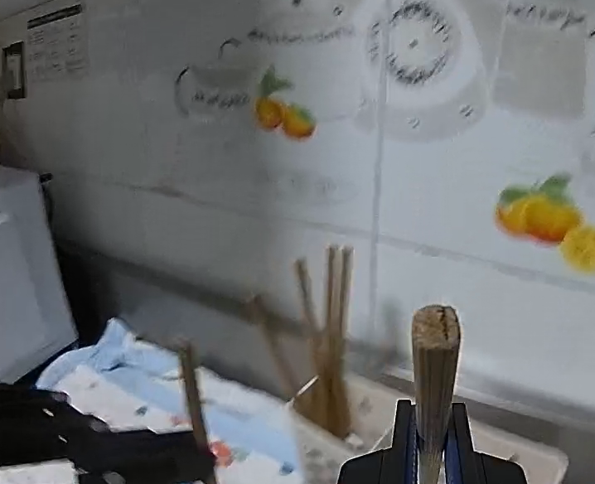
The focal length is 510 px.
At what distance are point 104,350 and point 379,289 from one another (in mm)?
411

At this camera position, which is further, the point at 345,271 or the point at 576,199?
the point at 345,271

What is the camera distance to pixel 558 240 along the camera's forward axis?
338 mm

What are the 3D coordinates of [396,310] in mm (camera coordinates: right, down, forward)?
(88, 61, 445)

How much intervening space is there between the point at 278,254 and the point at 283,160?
0.097 m

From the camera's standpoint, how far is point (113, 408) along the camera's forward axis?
56.5 centimetres

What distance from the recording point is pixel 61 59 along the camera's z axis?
2.010 feet

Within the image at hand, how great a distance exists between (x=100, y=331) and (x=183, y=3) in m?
0.471

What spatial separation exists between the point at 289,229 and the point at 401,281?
4.66 inches

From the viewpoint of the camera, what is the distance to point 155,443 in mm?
200

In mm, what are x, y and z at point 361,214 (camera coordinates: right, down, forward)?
(54, -24, 430)

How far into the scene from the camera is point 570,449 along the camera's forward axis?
35.8 cm

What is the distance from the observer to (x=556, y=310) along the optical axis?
14.02 inches

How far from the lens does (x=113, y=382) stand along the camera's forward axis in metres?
0.610

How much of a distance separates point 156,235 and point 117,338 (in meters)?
0.161

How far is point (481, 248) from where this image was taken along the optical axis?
37.7 cm

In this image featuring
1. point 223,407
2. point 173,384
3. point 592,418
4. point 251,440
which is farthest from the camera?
point 173,384

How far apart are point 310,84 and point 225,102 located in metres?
0.099

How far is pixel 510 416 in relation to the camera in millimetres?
382

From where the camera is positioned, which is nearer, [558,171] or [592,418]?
[558,171]

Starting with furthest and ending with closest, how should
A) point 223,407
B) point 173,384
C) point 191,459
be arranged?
point 173,384
point 223,407
point 191,459

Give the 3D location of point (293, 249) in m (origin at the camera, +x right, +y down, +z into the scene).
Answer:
(-0.004, 0.007, 0.488)

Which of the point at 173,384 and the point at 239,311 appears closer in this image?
the point at 239,311
